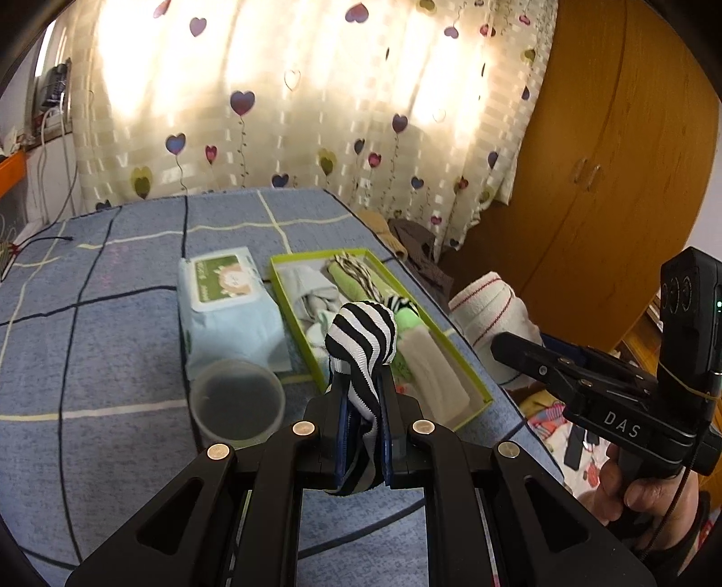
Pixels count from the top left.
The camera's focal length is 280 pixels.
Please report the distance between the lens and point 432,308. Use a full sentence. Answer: The z-distance from the camera to point 432,308 is 39.0 cm.
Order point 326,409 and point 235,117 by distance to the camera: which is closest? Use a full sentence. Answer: Between point 326,409 and point 235,117, the one that comes first in depth is point 326,409.
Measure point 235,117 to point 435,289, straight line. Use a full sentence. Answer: distance from point 235,117 to point 435,289 is roughly 79.2 cm
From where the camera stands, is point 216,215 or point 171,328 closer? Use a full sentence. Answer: Comparing point 216,215 and point 171,328, the smaller distance from the camera belongs to point 171,328.
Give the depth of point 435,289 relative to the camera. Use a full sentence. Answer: In this image, the depth of point 435,289 is roughly 91.6 cm.
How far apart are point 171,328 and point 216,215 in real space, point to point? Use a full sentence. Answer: Between point 171,328 and point 216,215, the distance is 27.9 cm.
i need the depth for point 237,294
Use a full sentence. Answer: The camera sees point 237,294 at a depth of 22.8 cm.
